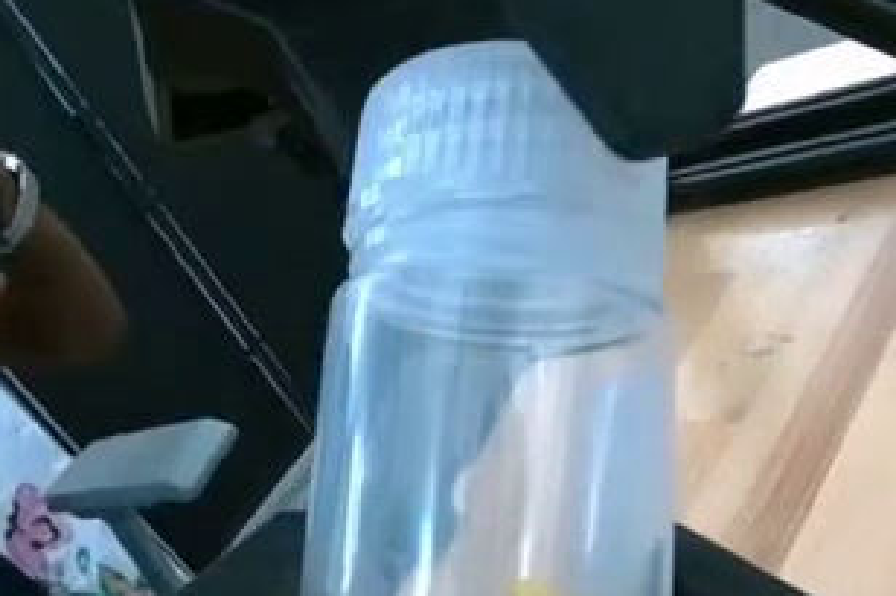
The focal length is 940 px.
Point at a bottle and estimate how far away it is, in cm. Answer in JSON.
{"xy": [487, 553], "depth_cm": 8.0}
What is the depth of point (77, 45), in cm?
201.1
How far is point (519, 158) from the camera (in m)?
0.09
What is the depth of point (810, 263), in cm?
45.8
